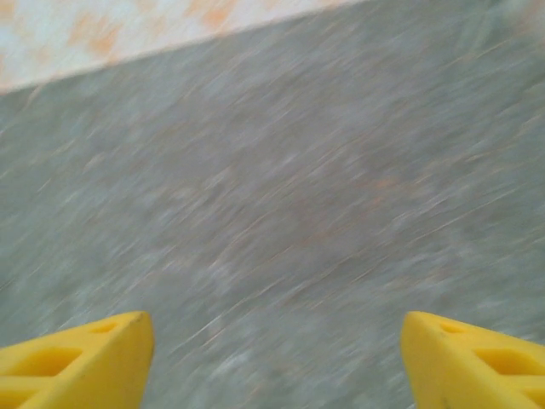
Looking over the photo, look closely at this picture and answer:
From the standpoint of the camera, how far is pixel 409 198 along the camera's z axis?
27.3 cm

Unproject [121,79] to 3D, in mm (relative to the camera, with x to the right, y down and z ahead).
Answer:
(-186, -146, 397)

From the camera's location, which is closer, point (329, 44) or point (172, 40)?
point (329, 44)

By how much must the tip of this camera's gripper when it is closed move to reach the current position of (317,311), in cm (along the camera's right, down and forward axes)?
(2.9, 4.4, 14.6)

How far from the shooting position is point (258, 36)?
40.2 cm

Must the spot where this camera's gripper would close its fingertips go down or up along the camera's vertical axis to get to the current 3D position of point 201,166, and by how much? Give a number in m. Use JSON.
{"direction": "up", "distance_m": 0.069}

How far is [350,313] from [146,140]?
260mm

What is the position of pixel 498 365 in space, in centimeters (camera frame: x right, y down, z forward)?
(4.9, 3.6, 7.2)

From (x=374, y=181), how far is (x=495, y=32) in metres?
0.232

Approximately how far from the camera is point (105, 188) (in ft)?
1.050

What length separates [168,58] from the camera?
0.405m

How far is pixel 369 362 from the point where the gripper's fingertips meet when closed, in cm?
15.8

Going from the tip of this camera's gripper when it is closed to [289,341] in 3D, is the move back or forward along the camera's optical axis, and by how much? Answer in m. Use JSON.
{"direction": "forward", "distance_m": 0.139}

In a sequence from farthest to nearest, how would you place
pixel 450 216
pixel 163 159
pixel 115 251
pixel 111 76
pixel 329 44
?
1. pixel 111 76
2. pixel 329 44
3. pixel 163 159
4. pixel 115 251
5. pixel 450 216

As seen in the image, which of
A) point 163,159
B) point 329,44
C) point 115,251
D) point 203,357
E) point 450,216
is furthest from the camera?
point 329,44

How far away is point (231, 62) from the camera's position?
0.385 meters

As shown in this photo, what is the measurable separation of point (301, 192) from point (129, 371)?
221 millimetres

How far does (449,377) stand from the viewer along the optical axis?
69mm

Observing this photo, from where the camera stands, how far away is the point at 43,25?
0.369m

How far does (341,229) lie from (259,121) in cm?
14.1

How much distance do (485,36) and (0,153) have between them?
0.542 meters

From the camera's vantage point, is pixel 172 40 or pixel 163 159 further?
pixel 172 40

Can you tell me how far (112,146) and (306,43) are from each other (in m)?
0.243

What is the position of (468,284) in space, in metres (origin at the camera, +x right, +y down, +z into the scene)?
(0.137, 0.059, 0.235)

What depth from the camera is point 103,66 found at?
1.358 ft

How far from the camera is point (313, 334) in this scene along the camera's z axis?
23.3 centimetres

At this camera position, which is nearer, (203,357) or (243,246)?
(203,357)
